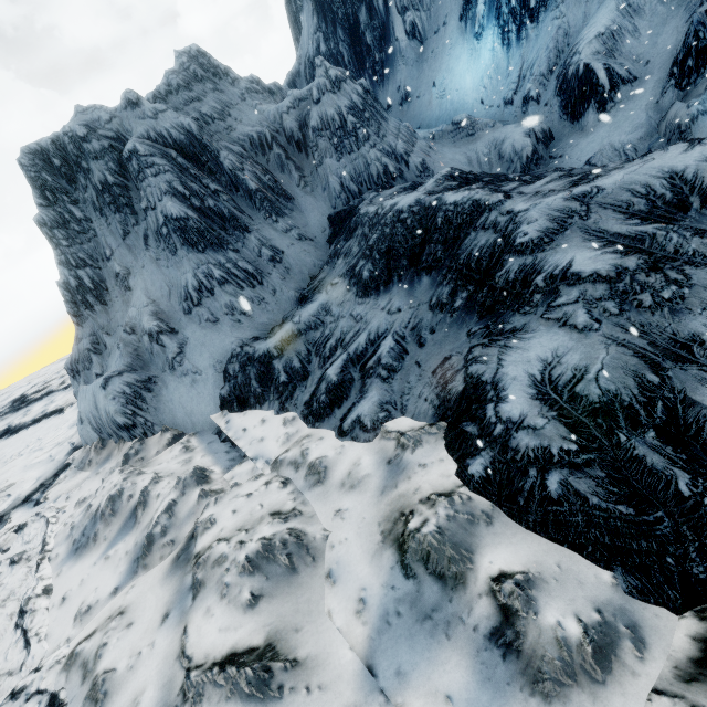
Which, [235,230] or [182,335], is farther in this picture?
[235,230]

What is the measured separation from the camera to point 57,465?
14.4 m

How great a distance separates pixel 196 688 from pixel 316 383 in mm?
6605

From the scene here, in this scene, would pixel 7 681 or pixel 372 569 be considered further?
pixel 7 681

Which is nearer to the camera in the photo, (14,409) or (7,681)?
(7,681)

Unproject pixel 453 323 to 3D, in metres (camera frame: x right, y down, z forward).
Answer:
(2.35, -0.72, 8.32)

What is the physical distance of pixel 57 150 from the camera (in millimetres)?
15188

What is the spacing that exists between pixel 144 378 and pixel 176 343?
170 cm

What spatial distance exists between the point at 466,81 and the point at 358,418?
2169cm

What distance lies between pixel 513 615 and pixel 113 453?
13862mm

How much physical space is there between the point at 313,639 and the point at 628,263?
7818 millimetres

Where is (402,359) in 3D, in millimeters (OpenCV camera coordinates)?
(1208, 149, 8688)

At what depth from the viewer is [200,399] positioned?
12.7m

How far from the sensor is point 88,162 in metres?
15.0

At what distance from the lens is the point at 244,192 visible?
51.1 ft

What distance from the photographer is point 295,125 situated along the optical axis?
1728 centimetres

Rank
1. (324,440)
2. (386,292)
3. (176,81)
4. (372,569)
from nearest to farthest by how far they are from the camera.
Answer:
(372,569), (324,440), (386,292), (176,81)

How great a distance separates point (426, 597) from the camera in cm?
509

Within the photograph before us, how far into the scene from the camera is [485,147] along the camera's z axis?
16.7 m

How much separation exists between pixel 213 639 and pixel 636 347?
26.0ft

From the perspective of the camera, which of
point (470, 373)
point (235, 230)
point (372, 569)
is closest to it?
point (372, 569)

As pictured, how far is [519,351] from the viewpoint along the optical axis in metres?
6.23

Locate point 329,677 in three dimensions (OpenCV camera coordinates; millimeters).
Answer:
(-328, 4475, 4879)
